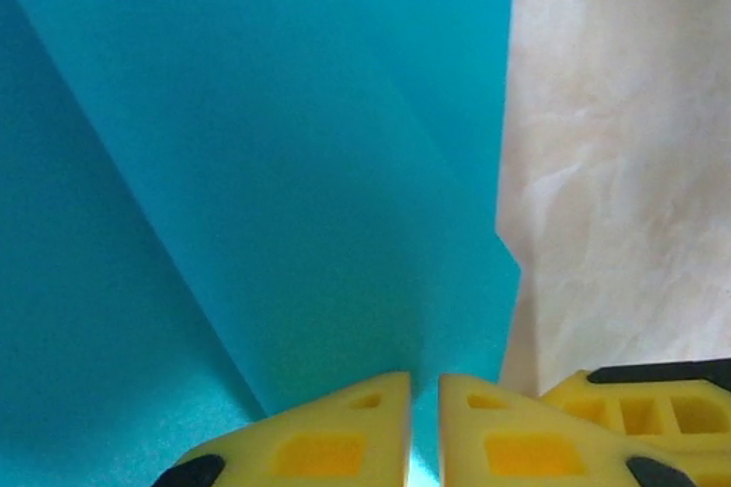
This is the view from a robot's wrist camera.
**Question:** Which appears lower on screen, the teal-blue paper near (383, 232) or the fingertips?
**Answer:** the fingertips

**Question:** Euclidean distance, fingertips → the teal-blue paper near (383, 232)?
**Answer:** 31 mm

